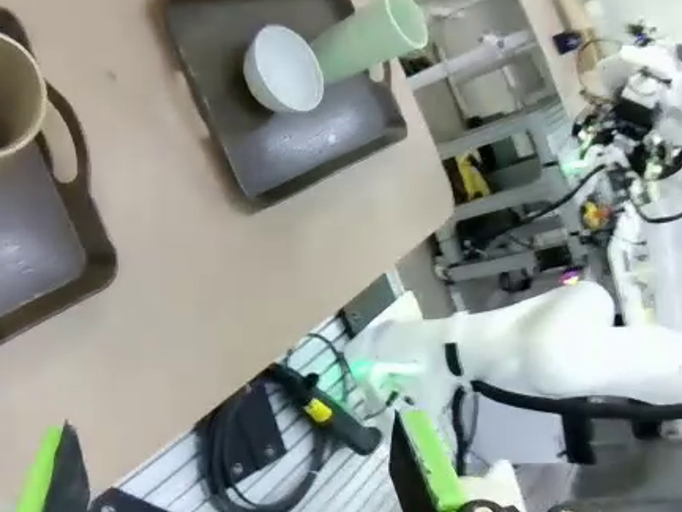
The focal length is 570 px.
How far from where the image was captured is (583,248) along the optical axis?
88.24 inches

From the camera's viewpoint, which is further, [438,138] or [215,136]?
[438,138]

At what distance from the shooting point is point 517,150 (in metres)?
2.835

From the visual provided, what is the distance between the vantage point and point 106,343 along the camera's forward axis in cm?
49.1

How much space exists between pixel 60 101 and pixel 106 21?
124 millimetres

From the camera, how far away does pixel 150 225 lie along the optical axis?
0.553 m

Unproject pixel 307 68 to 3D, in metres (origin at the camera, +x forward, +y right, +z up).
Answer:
(0.708, -0.040, 0.240)

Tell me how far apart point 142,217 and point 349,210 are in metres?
0.328

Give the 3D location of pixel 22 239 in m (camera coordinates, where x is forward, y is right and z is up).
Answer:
(0.444, -0.275, 0.015)

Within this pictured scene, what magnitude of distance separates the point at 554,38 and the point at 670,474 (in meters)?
2.854

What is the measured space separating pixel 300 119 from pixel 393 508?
2.248 ft

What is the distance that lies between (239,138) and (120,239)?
0.207 meters

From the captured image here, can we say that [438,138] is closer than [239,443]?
No

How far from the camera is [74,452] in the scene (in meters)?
0.122

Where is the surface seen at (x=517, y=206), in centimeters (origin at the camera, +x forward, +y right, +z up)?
(243.2, 77.4, 21.6)

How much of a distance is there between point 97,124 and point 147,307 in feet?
0.627

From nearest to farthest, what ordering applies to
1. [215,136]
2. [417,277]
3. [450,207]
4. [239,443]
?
[215,136] < [239,443] < [450,207] < [417,277]

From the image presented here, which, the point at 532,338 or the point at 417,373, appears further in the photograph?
the point at 417,373

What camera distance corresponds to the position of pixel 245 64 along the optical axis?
25.61 inches

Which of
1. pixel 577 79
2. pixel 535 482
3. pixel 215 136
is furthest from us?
pixel 535 482

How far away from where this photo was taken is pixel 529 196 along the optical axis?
2.263 metres

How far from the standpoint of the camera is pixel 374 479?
0.941 meters

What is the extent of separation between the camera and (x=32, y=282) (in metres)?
0.444
